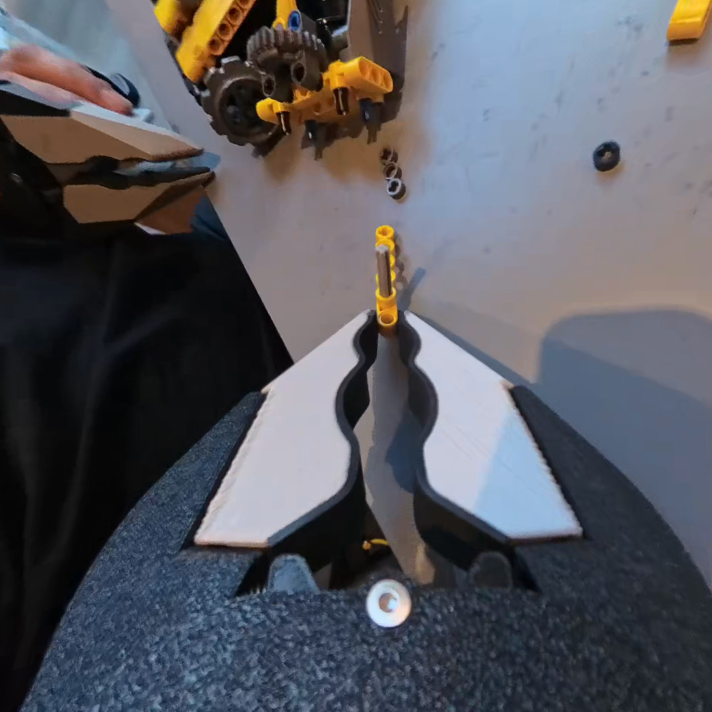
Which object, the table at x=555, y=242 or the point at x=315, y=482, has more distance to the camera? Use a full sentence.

Comparing the table at x=555, y=242 with the point at x=315, y=482, the object at greater depth is the table at x=555, y=242.

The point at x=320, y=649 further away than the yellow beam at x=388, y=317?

No.

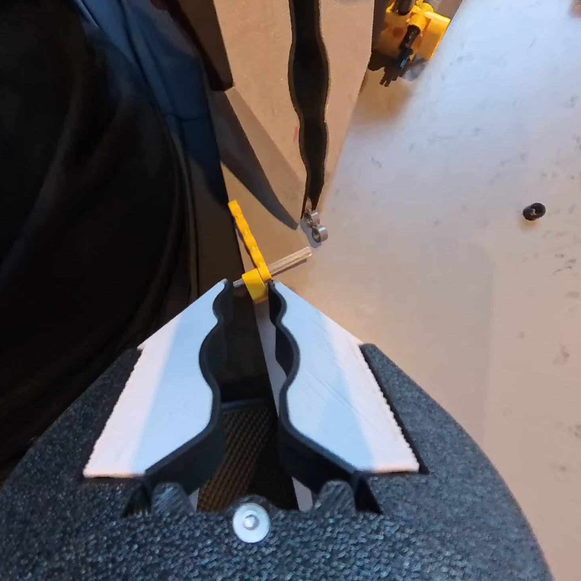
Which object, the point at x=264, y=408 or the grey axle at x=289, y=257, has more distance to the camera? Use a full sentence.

Comparing the point at x=264, y=408 with the grey axle at x=289, y=257, the object at greater depth is the point at x=264, y=408.

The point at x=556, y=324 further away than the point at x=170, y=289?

No.

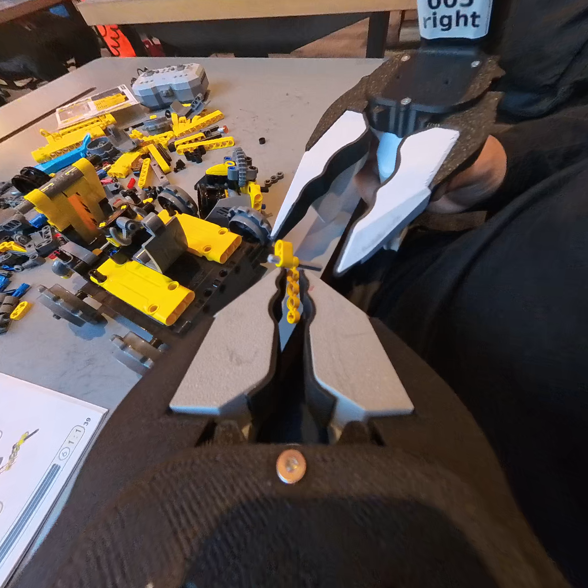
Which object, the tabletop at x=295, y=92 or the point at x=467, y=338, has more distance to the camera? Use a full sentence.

Comparing the tabletop at x=295, y=92 with the point at x=467, y=338, the object at greater depth is the tabletop at x=295, y=92.

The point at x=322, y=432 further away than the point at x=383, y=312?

No.

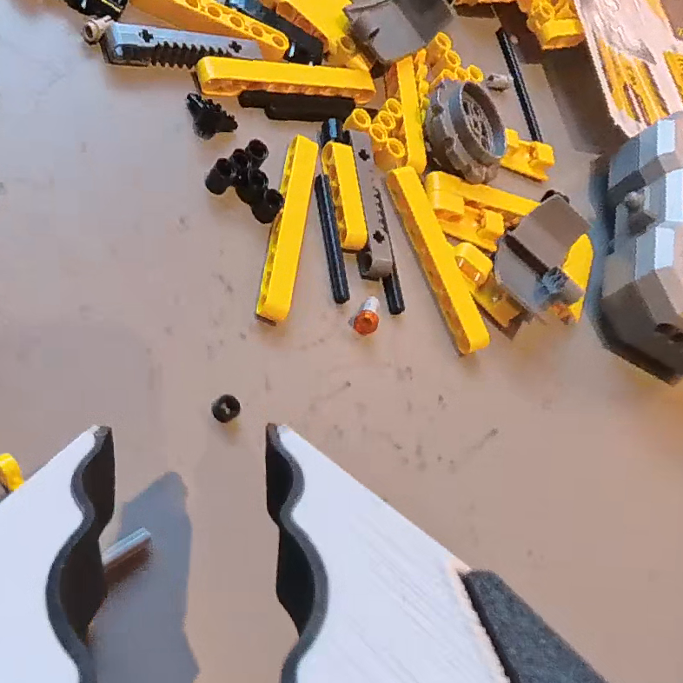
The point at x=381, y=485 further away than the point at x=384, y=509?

Yes.

